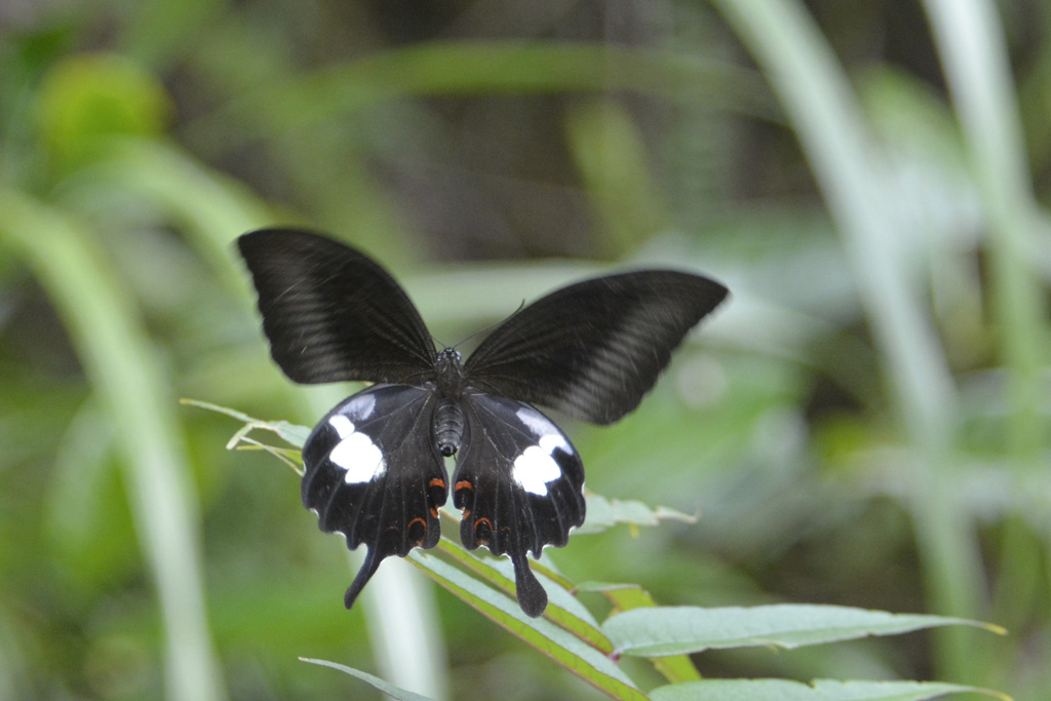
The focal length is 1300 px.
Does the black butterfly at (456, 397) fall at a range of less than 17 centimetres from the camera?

No

